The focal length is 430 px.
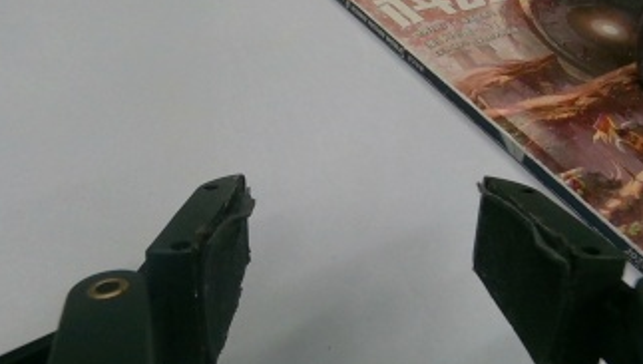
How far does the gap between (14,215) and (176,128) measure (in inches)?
2.46

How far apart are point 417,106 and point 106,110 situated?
0.133 meters

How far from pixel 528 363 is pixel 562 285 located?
70 mm

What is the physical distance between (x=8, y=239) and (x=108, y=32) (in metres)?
0.117

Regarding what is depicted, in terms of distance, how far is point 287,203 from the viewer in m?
0.154

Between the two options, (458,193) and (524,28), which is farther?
(524,28)

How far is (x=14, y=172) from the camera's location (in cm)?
15.2

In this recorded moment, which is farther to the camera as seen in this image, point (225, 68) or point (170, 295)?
point (225, 68)

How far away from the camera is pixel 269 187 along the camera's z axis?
158mm

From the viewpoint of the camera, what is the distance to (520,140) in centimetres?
17.8

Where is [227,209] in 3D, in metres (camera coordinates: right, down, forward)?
(-0.019, 0.006, 0.087)

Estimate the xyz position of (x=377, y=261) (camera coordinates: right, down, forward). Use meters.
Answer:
(0.018, 0.026, 0.143)

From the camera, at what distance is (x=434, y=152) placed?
17.8 cm

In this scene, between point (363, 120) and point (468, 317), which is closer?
point (468, 317)

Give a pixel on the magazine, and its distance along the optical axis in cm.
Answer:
(536, 72), 20.8 cm

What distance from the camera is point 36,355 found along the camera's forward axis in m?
0.061

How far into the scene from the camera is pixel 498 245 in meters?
0.090

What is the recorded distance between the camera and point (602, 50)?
0.226 m
